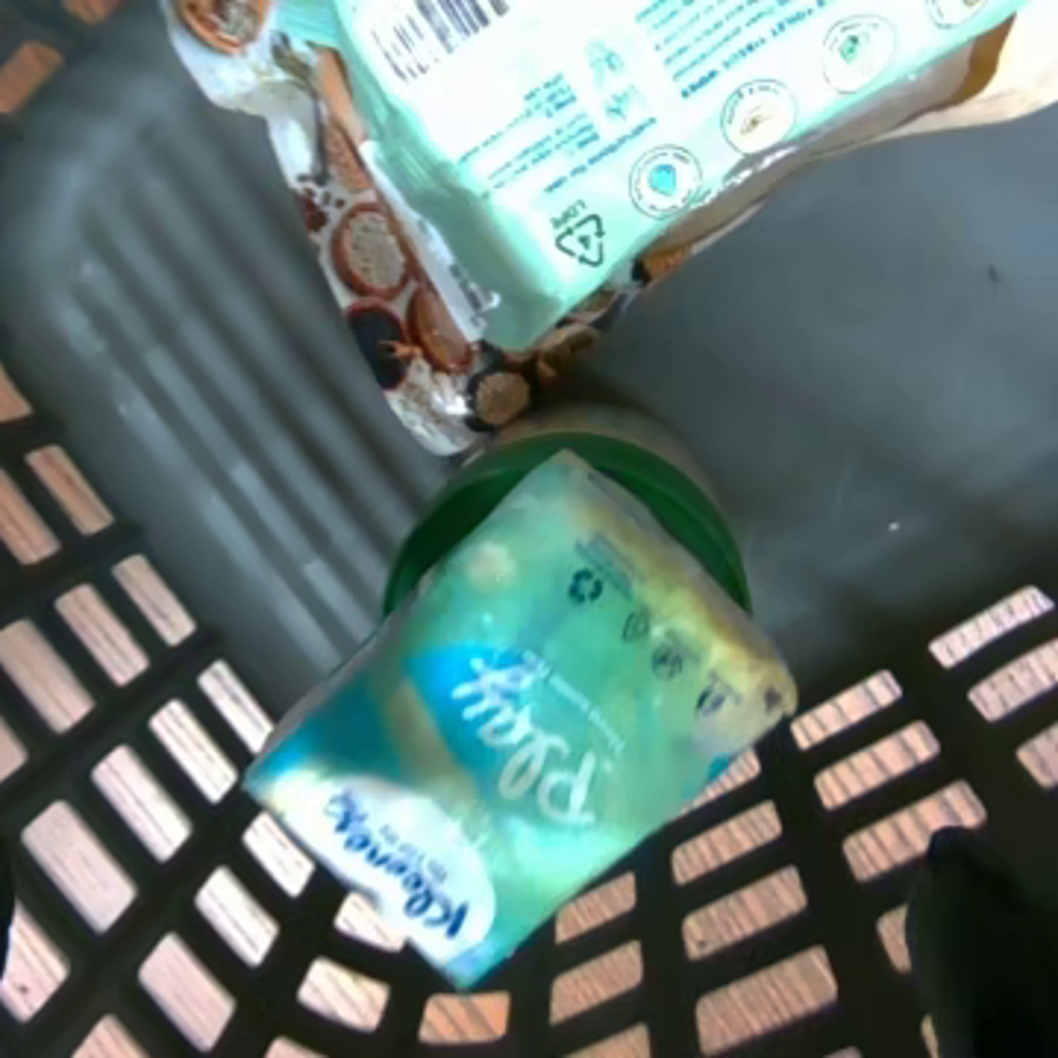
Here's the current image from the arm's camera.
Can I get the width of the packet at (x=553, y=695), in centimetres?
Roughly 4.9 cm.
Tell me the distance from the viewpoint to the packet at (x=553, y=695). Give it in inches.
Roughly 5.5 in.
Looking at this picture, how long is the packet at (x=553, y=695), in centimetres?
I'd say 7.6 cm.
